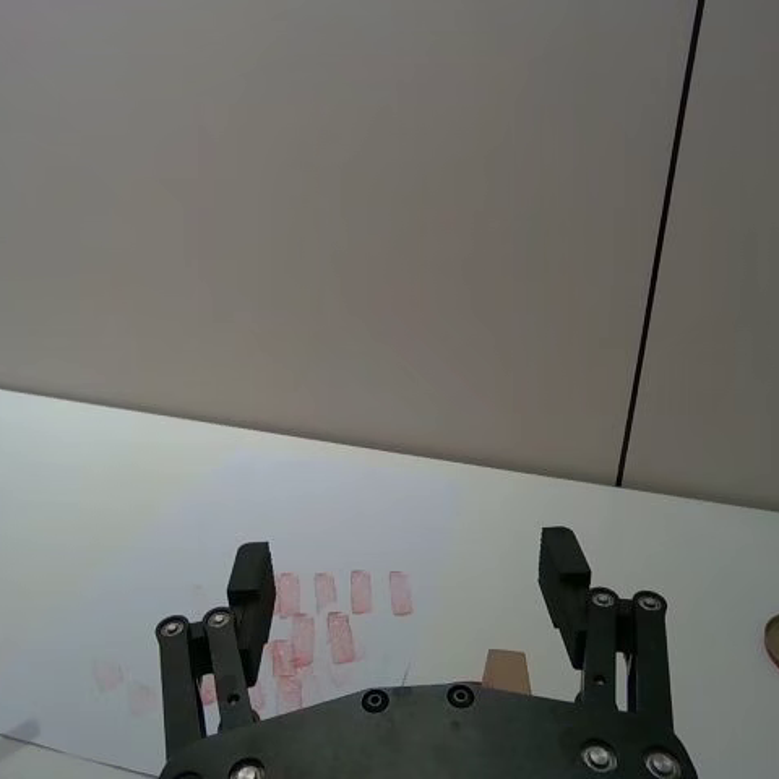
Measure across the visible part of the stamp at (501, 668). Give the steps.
True size ≈ 2.1 cm
Edge pixels: (484, 666), (527, 673)
Apparent size = sqrt((527 - 484)^2 + (673 - 666)^2) = 44 px
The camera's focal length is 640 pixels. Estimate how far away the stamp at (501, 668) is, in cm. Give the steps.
Distance from the camera = focal length * true size / apparent size = 640 * 2.1 / 44 = 30.5 cm
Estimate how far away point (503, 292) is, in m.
0.483
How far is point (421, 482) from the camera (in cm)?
51.7
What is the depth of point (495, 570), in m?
0.428
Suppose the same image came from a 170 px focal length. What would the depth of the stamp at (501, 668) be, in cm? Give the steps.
Distance from the camera = focal length * true size / apparent size = 170 * 2.1 / 44 = 8.1 cm
